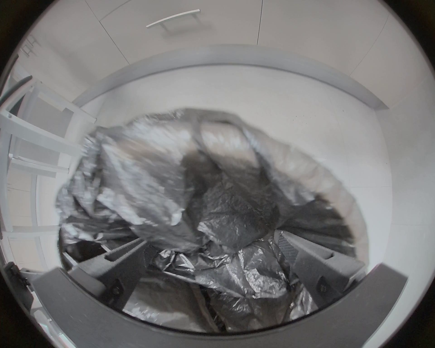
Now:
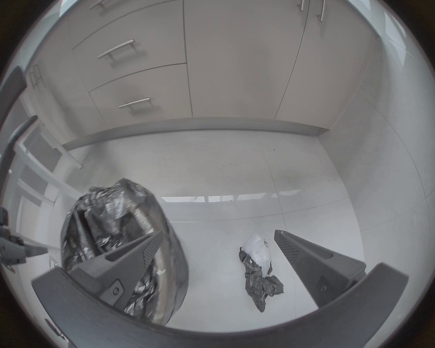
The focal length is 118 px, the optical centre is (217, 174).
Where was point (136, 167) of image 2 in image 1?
[173, 108]
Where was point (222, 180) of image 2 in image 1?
[296, 134]
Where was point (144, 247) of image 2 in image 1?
on the gripper
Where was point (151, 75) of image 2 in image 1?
out of view
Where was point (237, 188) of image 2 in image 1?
[313, 147]
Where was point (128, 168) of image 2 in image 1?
[160, 110]
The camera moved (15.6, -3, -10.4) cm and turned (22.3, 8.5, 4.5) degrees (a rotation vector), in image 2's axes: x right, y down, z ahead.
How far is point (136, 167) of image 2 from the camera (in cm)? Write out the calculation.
Same point in image 1: (173, 108)
Lens distortion: too large to triangulate
Depth by eye ≈ 47.1 cm
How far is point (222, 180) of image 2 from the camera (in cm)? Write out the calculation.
Same point in image 1: (296, 134)
Lens distortion: too large to triangulate
Depth by eye ≈ 44.9 cm
